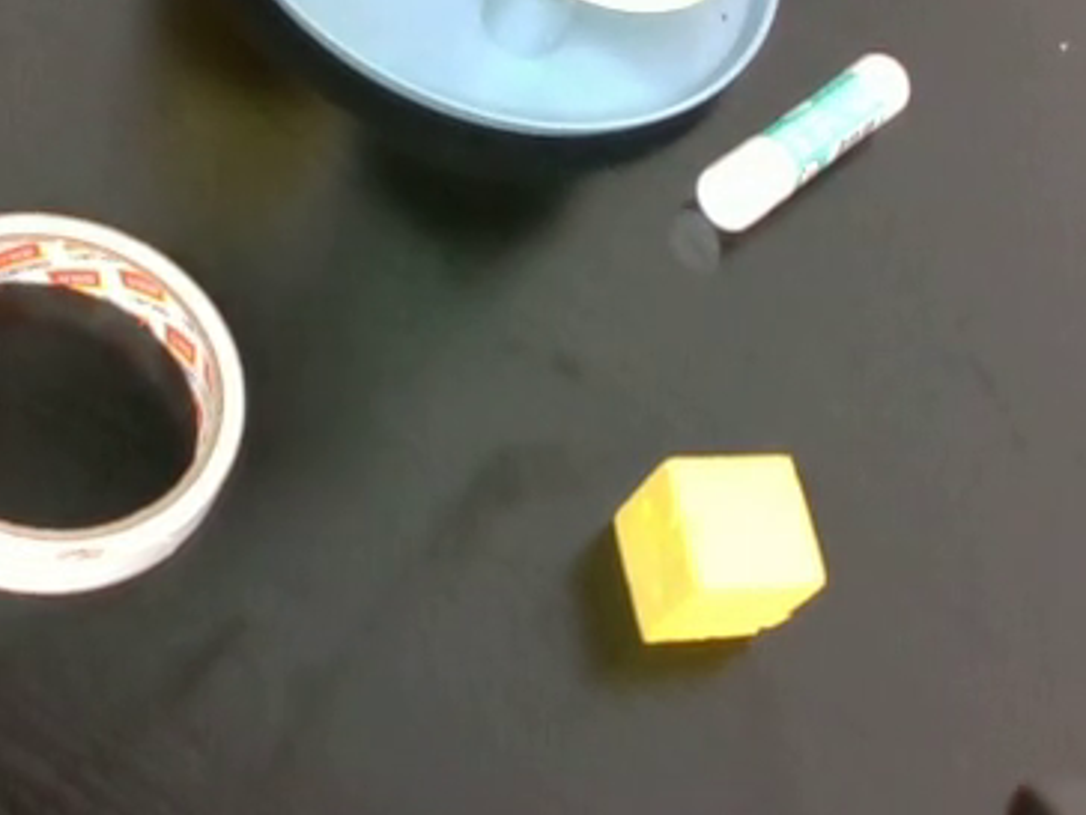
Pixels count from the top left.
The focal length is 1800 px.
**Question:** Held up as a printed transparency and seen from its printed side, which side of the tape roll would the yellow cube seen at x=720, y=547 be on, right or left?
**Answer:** Right

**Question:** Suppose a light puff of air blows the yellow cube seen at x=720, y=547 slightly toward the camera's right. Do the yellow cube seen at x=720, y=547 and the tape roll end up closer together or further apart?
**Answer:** Further apart

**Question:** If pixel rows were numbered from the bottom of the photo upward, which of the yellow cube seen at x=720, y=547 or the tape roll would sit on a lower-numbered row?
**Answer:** The yellow cube

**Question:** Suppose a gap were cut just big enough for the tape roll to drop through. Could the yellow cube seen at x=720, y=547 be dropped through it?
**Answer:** Yes

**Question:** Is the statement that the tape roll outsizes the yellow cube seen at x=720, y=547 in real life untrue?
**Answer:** No

